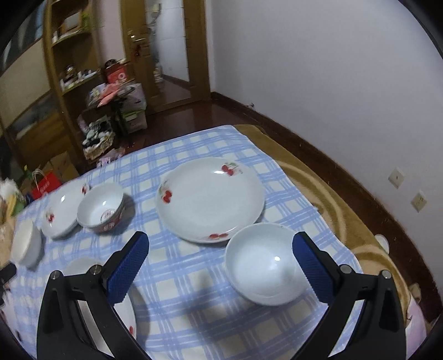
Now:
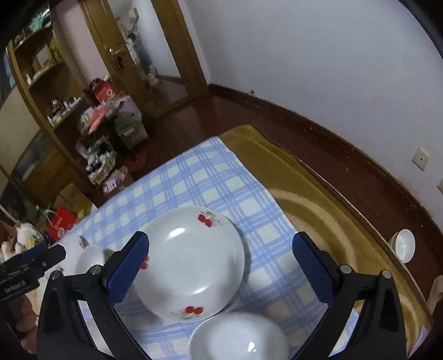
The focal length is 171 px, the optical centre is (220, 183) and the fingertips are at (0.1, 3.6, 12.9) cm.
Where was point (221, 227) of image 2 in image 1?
[243, 175]
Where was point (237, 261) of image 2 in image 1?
[256, 198]
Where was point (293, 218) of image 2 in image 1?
[294, 180]
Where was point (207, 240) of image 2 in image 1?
[229, 185]
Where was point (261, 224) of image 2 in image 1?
[270, 180]
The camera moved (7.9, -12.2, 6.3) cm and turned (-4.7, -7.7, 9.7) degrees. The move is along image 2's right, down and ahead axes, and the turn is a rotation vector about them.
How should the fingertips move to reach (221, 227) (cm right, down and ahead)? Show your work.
Match in image 1: (243, 175)
Lens distortion: small
Without the rotation = (243, 175) rotated by (4.7, 7.7, -9.7) degrees = (264, 155)
Disparity in y = 155 - 227 = -72 px
Pixels from centre = 155 - 183 = -28 px
Depth = (focal length × move down - pixels from centre × move ahead) / disparity = (171 × (-12.2) - (-28) × 6.3) / (-72) = (-2086.2 - (-176.4)) / (-72) = -1909.8 / (-72) = 26.5 cm
Right of the camera ≈ 0.1 cm
Down from the camera ≈ 7.0 cm
From the fingertips = (right, down, depth) - fingertips = (0.1, 7.0, 26.5) - (0.1, 3.6, 12.9) = (0.0, 3.4, 13.6) cm
Between the fingers? no
